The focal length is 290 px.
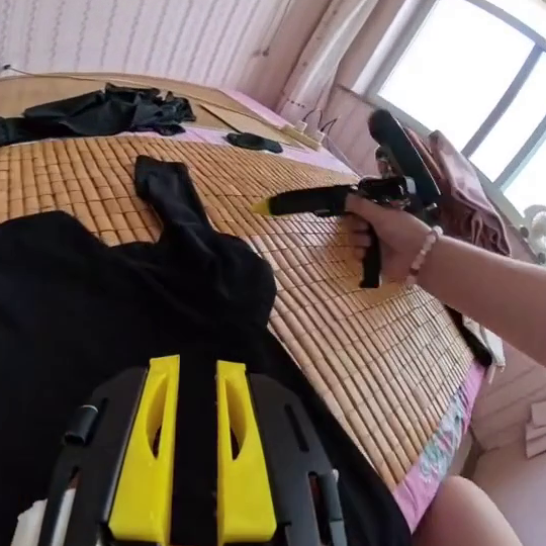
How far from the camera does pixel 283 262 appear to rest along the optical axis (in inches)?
22.40

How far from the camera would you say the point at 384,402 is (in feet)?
1.445

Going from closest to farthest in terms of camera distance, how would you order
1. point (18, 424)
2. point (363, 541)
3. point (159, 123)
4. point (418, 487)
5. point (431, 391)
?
point (18, 424), point (363, 541), point (418, 487), point (431, 391), point (159, 123)

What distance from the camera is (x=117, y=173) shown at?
540 millimetres

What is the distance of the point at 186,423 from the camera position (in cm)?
25.3

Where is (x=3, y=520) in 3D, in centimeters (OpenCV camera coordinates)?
(-21.0, 18.5, 9.3)

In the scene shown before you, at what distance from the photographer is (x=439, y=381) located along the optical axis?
0.590 meters

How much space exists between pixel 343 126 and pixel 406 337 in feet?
6.586

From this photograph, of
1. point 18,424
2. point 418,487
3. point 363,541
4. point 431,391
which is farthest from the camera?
point 431,391

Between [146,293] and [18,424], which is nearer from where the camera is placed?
[18,424]

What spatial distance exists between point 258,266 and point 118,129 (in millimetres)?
608

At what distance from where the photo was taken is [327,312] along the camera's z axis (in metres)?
0.521

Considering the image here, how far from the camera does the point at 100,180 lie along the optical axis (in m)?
0.499

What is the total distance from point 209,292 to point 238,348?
0.274ft

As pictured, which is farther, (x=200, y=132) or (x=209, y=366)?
(x=200, y=132)

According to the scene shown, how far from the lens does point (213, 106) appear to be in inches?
52.50

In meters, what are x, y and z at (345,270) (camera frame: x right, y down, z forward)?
(0.168, -0.011, 0.677)

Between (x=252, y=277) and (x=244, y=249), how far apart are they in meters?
0.048

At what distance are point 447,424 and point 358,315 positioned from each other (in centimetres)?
31.1

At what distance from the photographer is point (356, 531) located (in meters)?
0.251

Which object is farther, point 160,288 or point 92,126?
point 92,126

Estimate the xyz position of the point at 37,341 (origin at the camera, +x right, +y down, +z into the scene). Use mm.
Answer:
(-245, 58, 226)

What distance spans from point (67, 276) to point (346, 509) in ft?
1.492
